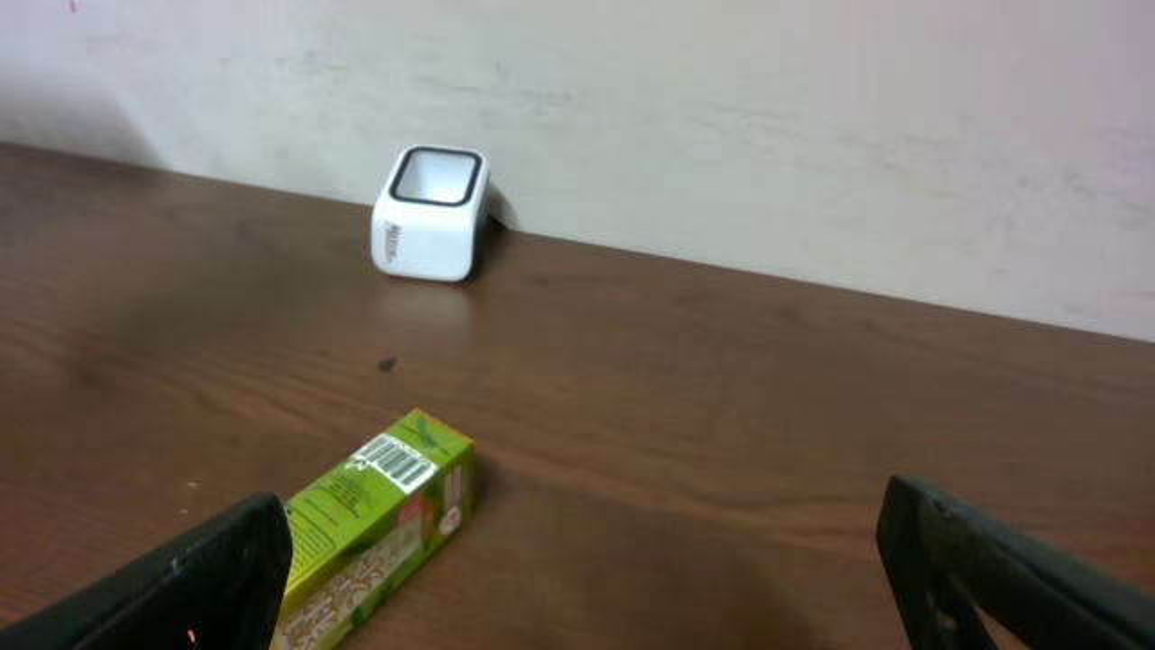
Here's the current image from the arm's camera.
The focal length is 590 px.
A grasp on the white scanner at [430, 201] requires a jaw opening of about 8.9 centimetres.
